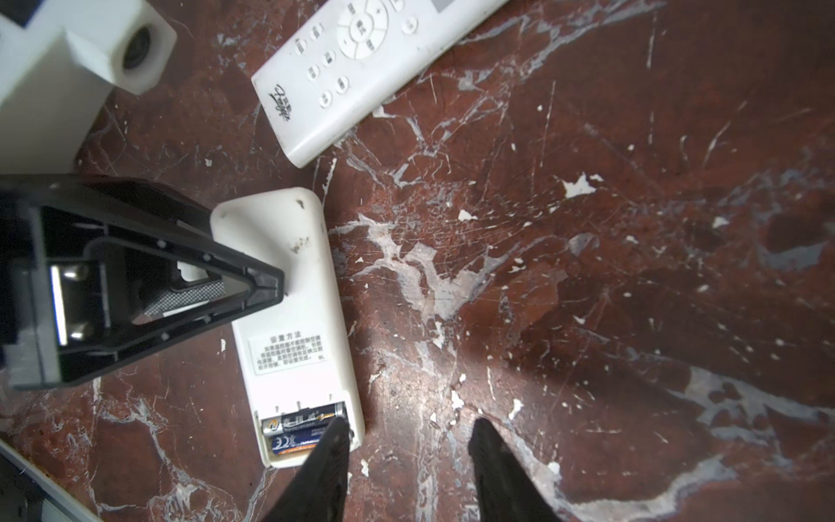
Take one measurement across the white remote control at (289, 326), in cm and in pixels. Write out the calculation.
Physical size ≈ 5.8 cm
Edges: (234, 338), (343, 316)
Size in pixels = √((343 - 234)² + (338 - 316)²) = 111 px
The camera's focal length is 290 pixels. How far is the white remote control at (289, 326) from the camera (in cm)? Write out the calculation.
Distance from the camera = focal length × physical size / size in pixels = 290 × 5.8 / 111 = 15.2 cm
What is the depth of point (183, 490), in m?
0.21
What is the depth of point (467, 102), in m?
0.14
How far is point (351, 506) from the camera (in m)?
0.17
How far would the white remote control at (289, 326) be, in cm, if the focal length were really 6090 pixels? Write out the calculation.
Distance from the camera = focal length × physical size / size in pixels = 6090 × 5.8 / 111 = 318.2 cm
